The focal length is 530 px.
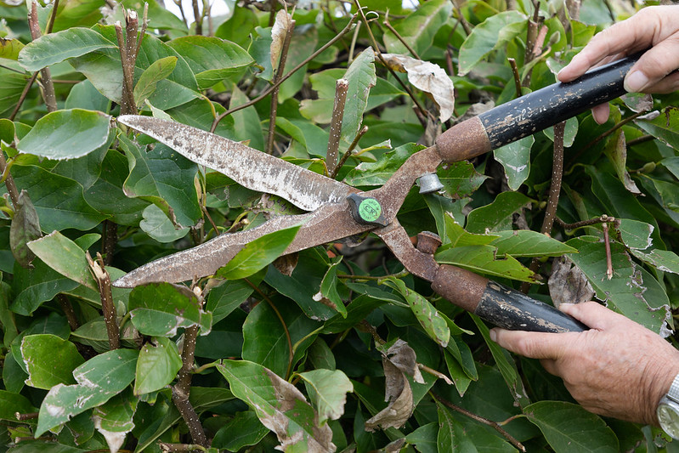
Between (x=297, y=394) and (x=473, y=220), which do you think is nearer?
(x=297, y=394)

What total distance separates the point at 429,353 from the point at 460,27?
2.37 ft

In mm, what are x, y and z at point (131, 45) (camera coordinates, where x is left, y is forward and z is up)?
(257, 652, 224)

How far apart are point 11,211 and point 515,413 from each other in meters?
0.68

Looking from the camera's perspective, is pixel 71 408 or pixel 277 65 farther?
pixel 277 65

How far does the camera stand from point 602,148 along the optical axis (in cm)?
81

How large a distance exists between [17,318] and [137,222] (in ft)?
0.61

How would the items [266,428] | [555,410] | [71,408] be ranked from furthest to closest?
[555,410] → [266,428] → [71,408]

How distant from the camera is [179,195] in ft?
2.06

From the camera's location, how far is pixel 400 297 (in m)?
0.67

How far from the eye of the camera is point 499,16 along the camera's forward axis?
889 mm

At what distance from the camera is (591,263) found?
0.70 metres

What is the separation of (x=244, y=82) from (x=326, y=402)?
0.72 m

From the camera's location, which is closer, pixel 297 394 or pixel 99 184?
pixel 297 394

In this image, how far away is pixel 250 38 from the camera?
0.91 m

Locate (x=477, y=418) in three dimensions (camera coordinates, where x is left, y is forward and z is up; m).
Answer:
(-0.18, 0.70, -0.25)

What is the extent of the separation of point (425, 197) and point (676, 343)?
480 mm

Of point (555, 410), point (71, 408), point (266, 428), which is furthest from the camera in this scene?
point (555, 410)

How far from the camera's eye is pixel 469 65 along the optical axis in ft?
2.69

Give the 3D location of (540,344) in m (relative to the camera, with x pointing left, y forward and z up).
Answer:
(-0.24, 0.62, -0.14)

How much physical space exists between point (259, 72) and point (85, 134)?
0.38 m

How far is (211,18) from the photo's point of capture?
106 centimetres

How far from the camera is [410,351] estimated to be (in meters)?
0.60
